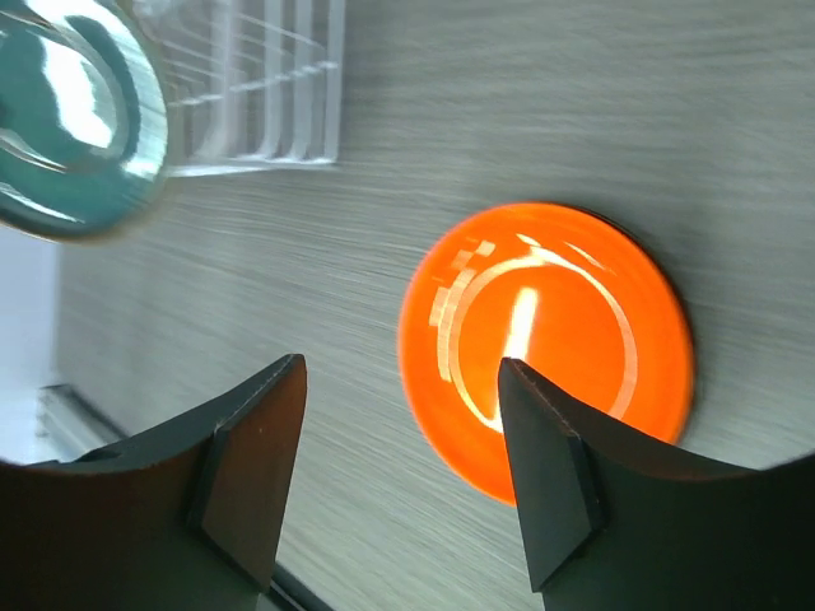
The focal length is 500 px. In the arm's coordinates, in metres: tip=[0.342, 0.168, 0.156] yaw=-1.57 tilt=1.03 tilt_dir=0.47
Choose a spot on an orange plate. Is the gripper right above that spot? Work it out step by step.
Orange plate: at (541, 285)
Spot straight below the gripper: (555, 341)
Error right in the picture: about -0.007 m
Error up in the picture: about 0.028 m
Picture right, in the arm's axes = (cos(yaw), sin(yaw)) = (cos(-1.57), sin(-1.57)) = (0.001, -1.000)
Picture up, in the arm's axes = (-sin(yaw), cos(yaw)) = (1.000, 0.001)
Move = error right * picture right + error up * picture up = -0.007 * (0.001, -1.000) + 0.028 * (1.000, 0.001) = (0.028, 0.007) m
New position = tip + move = (0.342, 0.168) + (0.028, 0.007) = (0.370, 0.175) m
Distance to move = sqrt(0.028^2 + 0.007^2) = 0.029 m
Lined up (within 0.02 m)? 0.029 >= 0.02, so no
